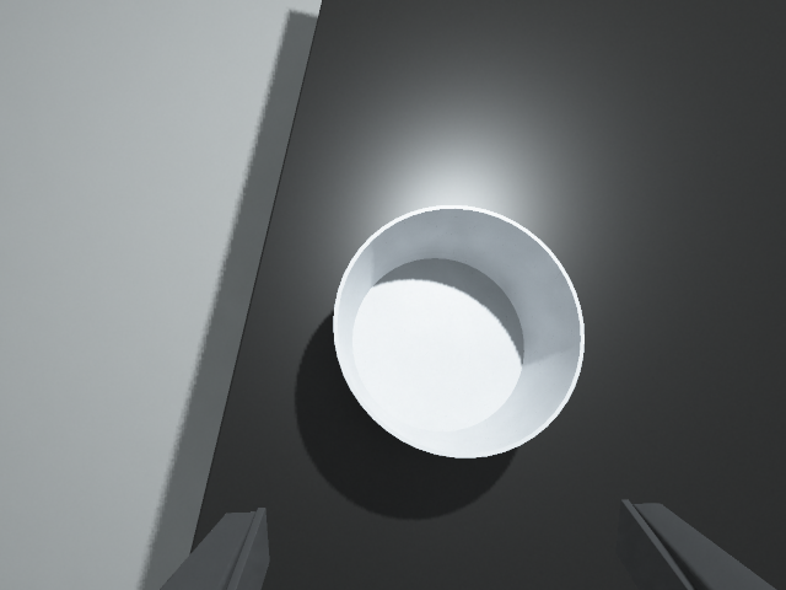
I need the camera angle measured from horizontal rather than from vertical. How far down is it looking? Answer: 74°.
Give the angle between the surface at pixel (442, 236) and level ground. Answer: 79°.
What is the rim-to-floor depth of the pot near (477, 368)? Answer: 83 millimeters.
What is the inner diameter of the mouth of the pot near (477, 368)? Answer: 192 millimeters.
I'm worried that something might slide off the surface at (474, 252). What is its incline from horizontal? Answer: 78°.
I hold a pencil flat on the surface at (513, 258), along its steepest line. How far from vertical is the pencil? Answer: 10°.
